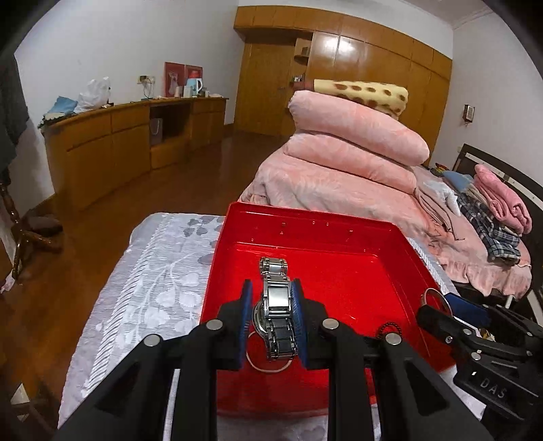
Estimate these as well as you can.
The segment joining the red tray near [238, 221] and the leaf-patterned cloth near [153, 271] has a length of 12.8 cm.
Looking through the camera, the steel watch near [277, 305] is about 10.7 cm away.
Measured from the camera, the red tray near [238, 221] is 26.7 cm away.
Relative to the camera, the leaf-patterned cloth near [153, 271] sits at a depth of 22.6 cm.
The estimated depth of the point at [245, 261] from the camera is 27.3 cm.
Seen from the camera, the point at [211, 282] lies at a depth of 15.8 cm.
Looking through the camera, the point at [351, 122] is about 70.4 cm away.
In camera coordinates, the point at [227, 330] has a depth of 7.7 cm.
